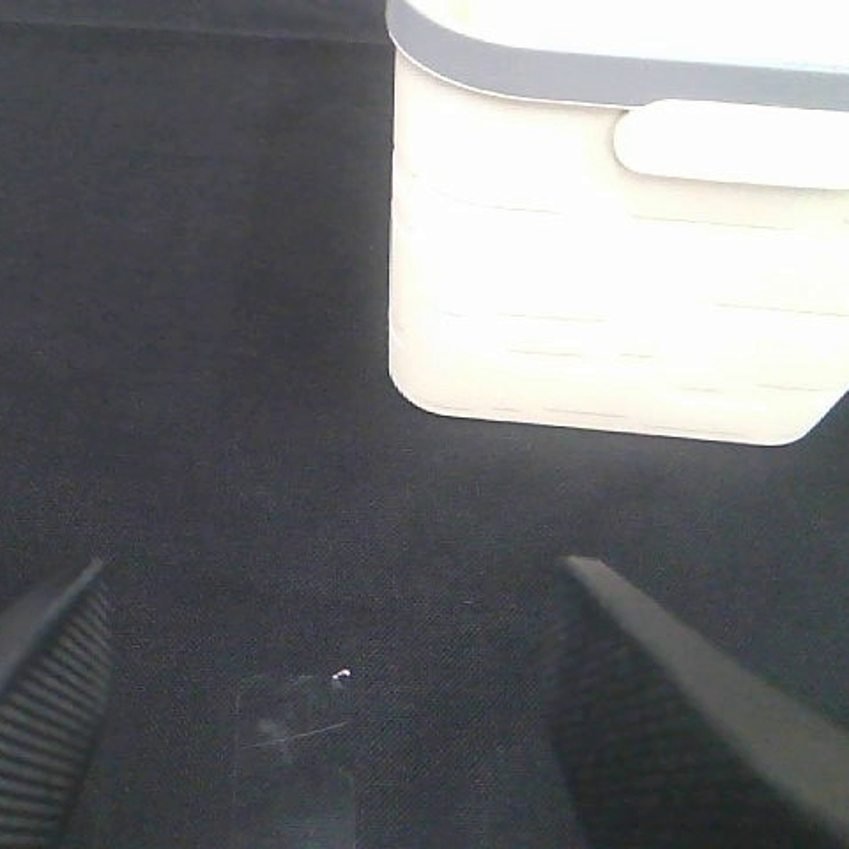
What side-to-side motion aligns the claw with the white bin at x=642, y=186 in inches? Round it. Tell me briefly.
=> Roughly 5 inches right for the white bin.
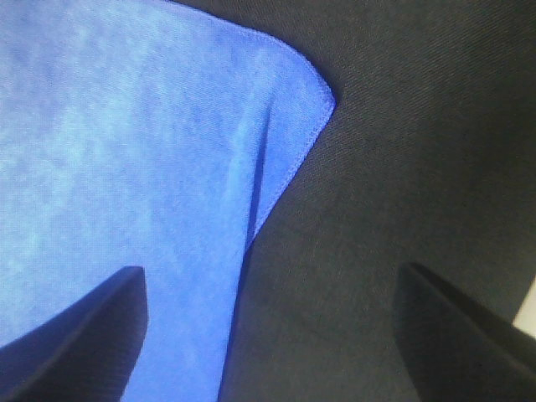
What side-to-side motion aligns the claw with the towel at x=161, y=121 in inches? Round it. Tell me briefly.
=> Roughly 3 inches left for the towel at x=161, y=121.
